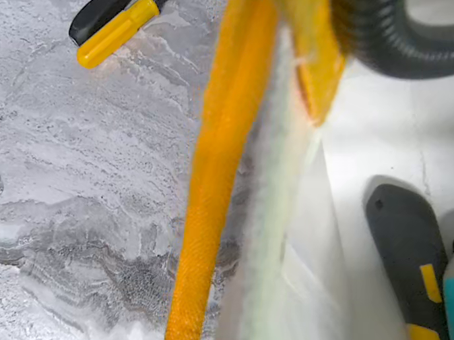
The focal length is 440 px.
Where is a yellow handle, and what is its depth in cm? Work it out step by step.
Pixel: (123, 27)
Edges: (80, 63), (153, 1)
Apparent size = √((153 − 80)² + (63 − 1)²) = 96 px
True size ≈ 7.4 cm
Distance = focal length × true size ÷ apparent size = 440 × 7.4 ÷ 96 = 33.9 cm
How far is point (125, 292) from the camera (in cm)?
31.8
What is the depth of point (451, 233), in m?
0.268
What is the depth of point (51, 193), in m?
0.350
